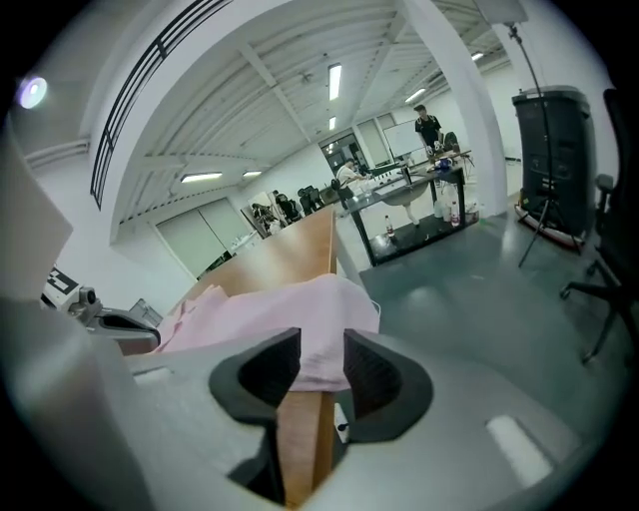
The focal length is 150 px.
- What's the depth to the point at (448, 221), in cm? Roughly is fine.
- 117 cm
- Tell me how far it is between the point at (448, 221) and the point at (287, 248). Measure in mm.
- 1554 mm
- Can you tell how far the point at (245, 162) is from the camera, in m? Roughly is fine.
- 3.76 m
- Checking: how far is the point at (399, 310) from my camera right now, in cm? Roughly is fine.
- 84 cm
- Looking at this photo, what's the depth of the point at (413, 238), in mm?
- 1267 mm
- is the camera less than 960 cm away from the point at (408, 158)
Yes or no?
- yes
